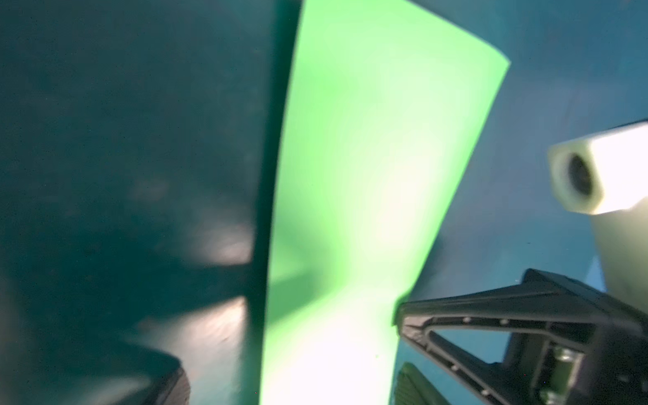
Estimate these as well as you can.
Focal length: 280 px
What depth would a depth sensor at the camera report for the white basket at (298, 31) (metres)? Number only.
No white basket in view
Find the paper. Give the pixel, then the depth in metres.
(364, 184), 0.114 m
